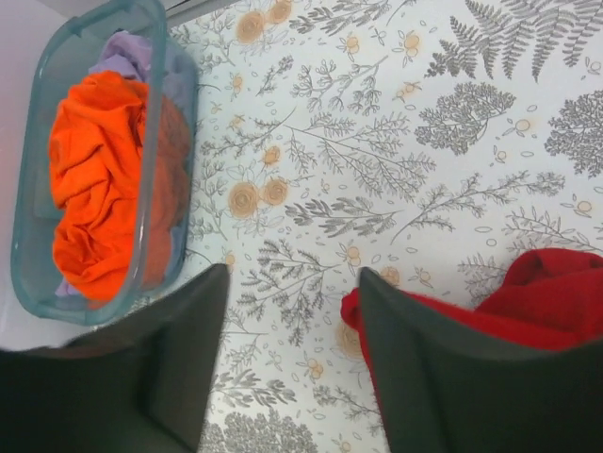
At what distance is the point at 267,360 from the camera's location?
357 mm

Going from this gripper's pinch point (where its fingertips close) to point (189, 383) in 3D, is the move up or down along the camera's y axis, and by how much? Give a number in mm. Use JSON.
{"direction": "down", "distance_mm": 23}

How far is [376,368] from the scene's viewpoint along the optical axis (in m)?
0.115

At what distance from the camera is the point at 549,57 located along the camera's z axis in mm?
271

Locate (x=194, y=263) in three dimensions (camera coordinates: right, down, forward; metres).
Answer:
(-0.113, 0.038, 0.418)

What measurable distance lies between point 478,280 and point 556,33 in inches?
7.57

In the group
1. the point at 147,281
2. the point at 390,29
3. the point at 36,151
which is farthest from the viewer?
the point at 36,151

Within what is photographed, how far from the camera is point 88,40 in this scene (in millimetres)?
477

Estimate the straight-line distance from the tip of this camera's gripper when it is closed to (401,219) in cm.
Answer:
18.8

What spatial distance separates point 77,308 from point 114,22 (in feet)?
1.116

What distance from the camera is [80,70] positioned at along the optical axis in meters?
0.506

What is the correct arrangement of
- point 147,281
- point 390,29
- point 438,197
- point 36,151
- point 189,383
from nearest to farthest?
point 189,383 < point 438,197 < point 390,29 < point 147,281 < point 36,151

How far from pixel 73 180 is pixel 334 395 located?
0.373 metres

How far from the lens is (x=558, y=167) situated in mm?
261

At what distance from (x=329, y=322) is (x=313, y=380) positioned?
55mm

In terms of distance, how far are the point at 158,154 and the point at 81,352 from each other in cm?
33.6

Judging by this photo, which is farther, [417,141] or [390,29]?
[390,29]

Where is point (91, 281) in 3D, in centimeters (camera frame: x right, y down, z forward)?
(-23.5, 6.0, 42.7)

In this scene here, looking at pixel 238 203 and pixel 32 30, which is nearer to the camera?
pixel 238 203

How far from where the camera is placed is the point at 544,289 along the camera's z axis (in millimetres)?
228

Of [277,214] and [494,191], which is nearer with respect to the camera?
[494,191]

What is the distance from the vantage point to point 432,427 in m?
0.070

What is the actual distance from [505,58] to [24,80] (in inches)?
21.99

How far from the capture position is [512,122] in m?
0.278

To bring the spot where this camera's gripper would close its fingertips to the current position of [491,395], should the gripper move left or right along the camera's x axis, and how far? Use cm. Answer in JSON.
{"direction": "right", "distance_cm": 2.9}

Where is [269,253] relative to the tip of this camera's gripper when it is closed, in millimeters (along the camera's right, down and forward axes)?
(-23, 5, 221)

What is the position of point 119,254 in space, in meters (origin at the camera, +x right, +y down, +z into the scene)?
(-0.203, 0.028, 0.427)
